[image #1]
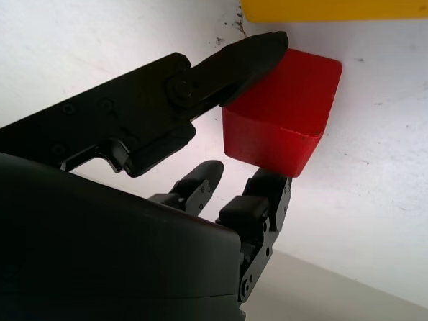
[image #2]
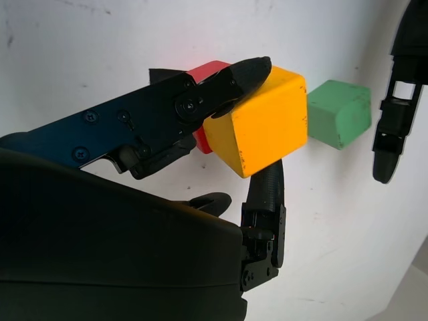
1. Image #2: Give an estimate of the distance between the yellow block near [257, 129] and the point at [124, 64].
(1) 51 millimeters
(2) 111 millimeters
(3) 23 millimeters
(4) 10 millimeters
(2) 111 millimeters
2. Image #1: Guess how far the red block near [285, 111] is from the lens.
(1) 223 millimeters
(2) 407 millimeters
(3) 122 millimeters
(3) 122 millimeters
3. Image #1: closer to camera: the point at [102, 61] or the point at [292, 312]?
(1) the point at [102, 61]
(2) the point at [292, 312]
(1) the point at [102, 61]
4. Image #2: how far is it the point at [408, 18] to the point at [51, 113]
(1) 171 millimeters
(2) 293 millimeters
(2) 293 millimeters
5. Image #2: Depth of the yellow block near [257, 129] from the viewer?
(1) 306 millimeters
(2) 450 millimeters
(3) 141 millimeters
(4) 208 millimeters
(3) 141 millimeters
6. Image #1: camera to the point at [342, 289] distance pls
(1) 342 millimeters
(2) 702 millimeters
(2) 702 millimeters
